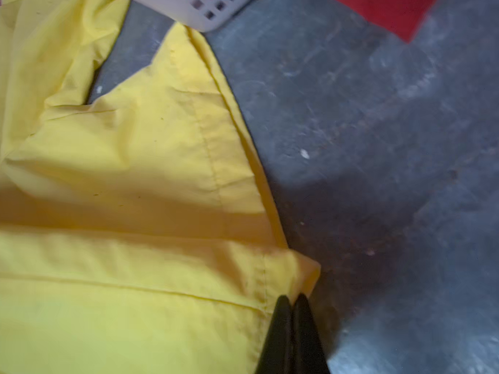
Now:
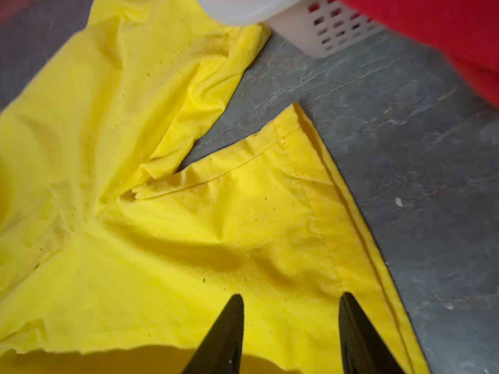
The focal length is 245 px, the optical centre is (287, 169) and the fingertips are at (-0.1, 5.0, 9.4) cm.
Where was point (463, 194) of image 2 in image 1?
[364, 127]
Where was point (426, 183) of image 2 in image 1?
[328, 126]
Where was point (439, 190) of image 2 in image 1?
[340, 130]
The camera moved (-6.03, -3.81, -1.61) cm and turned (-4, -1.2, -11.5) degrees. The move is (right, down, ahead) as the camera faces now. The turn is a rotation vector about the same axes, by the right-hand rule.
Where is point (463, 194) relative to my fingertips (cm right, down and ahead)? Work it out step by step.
In image 1: (364, 127)
Lens distortion: small
With the camera's turn undone = (364, 127) rotated by (4, 1.2, 11.5) degrees = (379, 126)
Disparity in x = 379 − 463 = -84 px
Pixels from centre = 379 − 287 = 92 px
Depth = (focal length × move right − pixels from centre × move ahead) ÷ disparity = (245 × (-6.03) − 92 × (-1.61)) ÷ (-84) = (-1477.35 − (-148.12)) ÷ (-84) = -1329.23 ÷ (-84) = 15.8 cm
Right of the camera = (x − centre x) × depth ÷ focal length = (463 − 287) × 15.8 ÷ 245 = 11.4 cm
Down from the camera = (y − centre y) × depth ÷ focal length = (194 − 169) × 15.8 ÷ 245 = 1.6 cm
From the fingertips = (right, down, depth) − fingertips = (11.4, 1.6, 15.8) − (-0.1, 5.0, 9.4) = (11.5, -3.4, 6.4) cm
If I closed now, would that point be between the fingertips? no
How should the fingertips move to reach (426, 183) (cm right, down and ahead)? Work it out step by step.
In image 1: (328, 126)
Lens distortion: small
With the camera's turn undone = (328, 126) rotated by (4, 1.2, 11.5) degrees = (343, 118)
Disparity in x = 343 − 426 = -83 px
Pixels from centre = 343 − 287 = 56 px
Depth = (focal length × move right − pixels from centre × move ahead) ÷ disparity = (245 × (-6.03) − 56 × (-1.61)) ÷ (-83) = (-1477.35 − (-90.16)) ÷ (-83) = -1387.19 ÷ (-83) = 16.7 cm
Right of the camera = (x − centre x) × depth ÷ focal length = (426 − 287) × 16.7 ÷ 245 = 9.5 cm
Down from the camera = (y − centre y) × depth ÷ focal length = (183 − 169) × 16.7 ÷ 245 = 1.0 cm
From the fingertips = (right, down, depth) − fingertips = (9.5, 1.0, 16.7) − (-0.1, 5.0, 9.4) = (9.6, -4.0, 7.3) cm
If I closed now, would that point be between the fingertips? no
